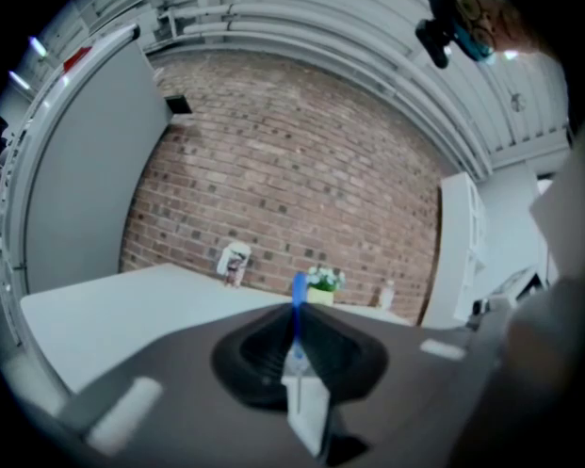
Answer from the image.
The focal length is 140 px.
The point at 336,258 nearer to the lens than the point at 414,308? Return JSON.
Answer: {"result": true}
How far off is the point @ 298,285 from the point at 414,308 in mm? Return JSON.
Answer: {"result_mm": 1318}
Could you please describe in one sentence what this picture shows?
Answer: A wide, fisheye view from a gripper shows its dark jaws around a slim blue and white item, with a brick wall, a white surface, a small potted plant and white pipes overhead beyond.
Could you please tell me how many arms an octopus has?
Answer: Eight arms
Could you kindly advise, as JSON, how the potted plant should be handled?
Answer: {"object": "potted plant", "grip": "hold the pot by its sides", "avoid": "squeezing the leaves or flowers", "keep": "upright"}
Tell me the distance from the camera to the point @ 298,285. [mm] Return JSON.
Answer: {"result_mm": 123}
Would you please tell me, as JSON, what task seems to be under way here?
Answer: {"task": "holding or moving a slim item with the gripper", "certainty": "low"}
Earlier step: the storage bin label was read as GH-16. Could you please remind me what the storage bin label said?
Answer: The storage bin label said GH-16.
